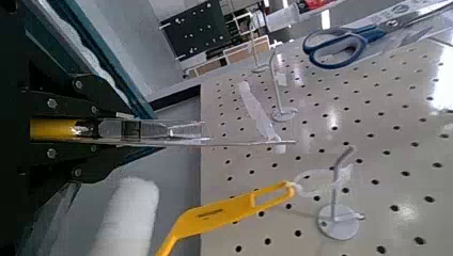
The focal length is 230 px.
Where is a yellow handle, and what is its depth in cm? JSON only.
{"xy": [214, 219], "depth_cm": 17.2}
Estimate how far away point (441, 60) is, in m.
0.322
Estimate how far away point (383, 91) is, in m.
0.314
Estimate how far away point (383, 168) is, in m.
0.233
